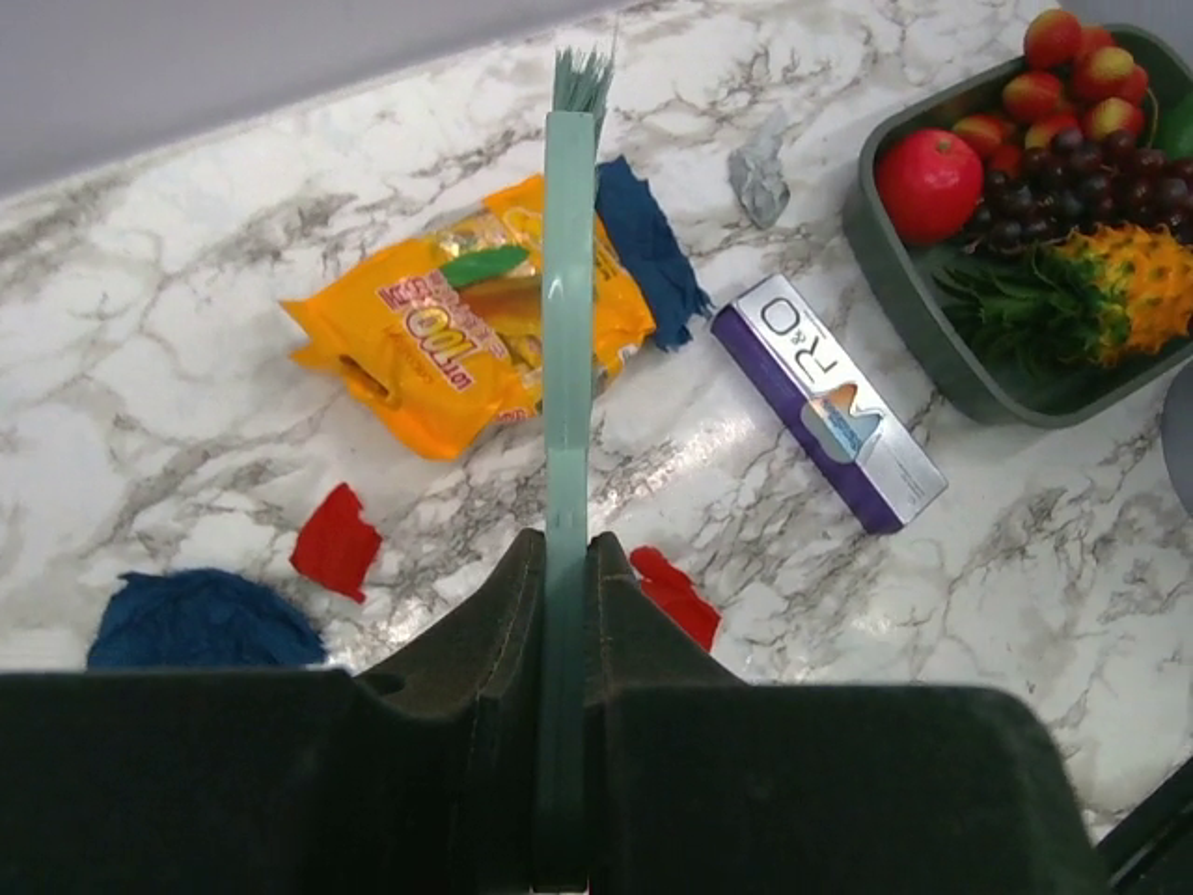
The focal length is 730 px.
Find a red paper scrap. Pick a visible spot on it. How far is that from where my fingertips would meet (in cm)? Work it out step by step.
Where the fingertips would meet: at (570, 548), depth ≈ 14.9 cm
Red paper scrap: at (338, 545), depth ≈ 43.5 cm
Ahead = object depth − fingertip depth = 43.5 − 14.9 = 28.6 cm
Right of the fingertips ≈ -15.1 cm
Down from the fingertips ≈ 3.4 cm
Distance = √(ahead² + right² + down²) = √(28.6² + (-15.1)² + 3.4²) = 32.5 cm
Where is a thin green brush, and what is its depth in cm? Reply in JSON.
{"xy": [573, 302], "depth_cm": 13.4}
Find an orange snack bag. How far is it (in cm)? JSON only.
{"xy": [444, 358], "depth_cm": 41.0}
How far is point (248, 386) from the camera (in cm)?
44.9
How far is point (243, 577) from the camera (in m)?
0.425
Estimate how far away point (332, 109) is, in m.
0.502
